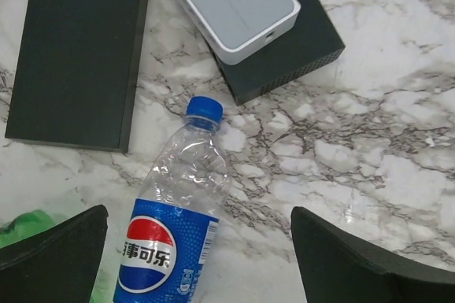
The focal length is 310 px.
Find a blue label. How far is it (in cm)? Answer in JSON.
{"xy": [168, 238], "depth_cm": 21.8}
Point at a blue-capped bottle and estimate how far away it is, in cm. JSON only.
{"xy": [183, 194], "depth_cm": 23.4}
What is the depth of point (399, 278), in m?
0.066
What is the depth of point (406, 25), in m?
0.278
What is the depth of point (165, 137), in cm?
27.7
